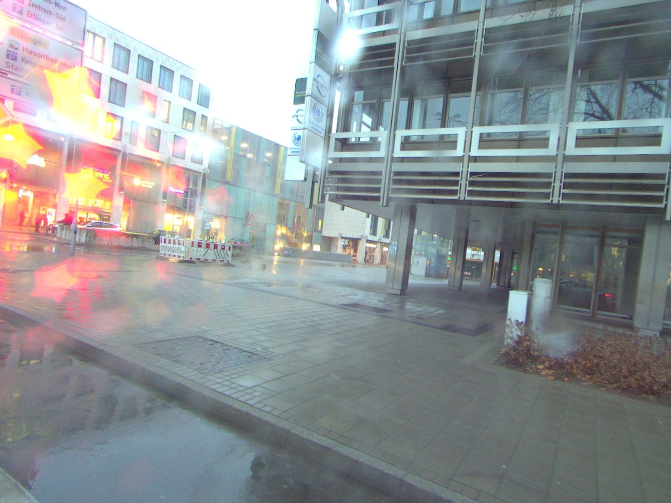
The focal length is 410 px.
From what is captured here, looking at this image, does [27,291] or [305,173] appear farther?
[305,173]

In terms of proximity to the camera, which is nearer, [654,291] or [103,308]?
[103,308]

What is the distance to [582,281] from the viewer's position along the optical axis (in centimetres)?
1373

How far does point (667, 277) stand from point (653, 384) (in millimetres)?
6774

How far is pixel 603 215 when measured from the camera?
13.4 metres

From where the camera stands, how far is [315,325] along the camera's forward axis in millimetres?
7632

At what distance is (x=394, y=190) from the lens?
14.1 metres

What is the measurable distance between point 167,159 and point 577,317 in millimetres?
48665

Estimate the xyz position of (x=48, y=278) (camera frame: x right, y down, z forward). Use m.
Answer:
(-6.98, 0.66, 10.60)

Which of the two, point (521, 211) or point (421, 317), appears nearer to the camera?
point (421, 317)

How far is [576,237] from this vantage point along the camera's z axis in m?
16.8

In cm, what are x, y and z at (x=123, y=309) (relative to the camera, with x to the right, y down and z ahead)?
(-364, 97, 741)

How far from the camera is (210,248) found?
2067 centimetres

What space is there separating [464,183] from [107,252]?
72.5 feet

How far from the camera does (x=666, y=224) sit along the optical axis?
10.3 metres

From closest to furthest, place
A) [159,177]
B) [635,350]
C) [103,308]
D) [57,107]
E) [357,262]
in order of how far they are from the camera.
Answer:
[635,350] < [103,308] < [57,107] < [159,177] < [357,262]

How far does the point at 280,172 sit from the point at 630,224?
61099 mm

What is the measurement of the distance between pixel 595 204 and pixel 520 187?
2.37 metres

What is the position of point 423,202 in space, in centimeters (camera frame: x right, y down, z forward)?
(295, -156, 1361)

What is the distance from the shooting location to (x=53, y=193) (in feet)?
166

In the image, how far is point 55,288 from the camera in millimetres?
9057

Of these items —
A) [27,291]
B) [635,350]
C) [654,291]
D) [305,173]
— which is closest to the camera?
[635,350]

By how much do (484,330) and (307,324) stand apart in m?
4.21
